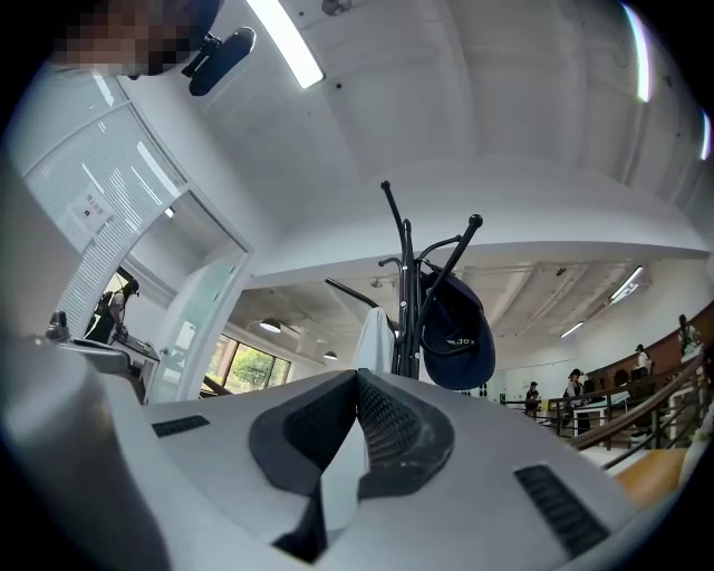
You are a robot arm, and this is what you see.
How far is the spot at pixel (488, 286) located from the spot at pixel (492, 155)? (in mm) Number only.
2832
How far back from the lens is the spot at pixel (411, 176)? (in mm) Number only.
1827
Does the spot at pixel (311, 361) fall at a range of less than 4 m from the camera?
no
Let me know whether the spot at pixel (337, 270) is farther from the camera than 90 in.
no
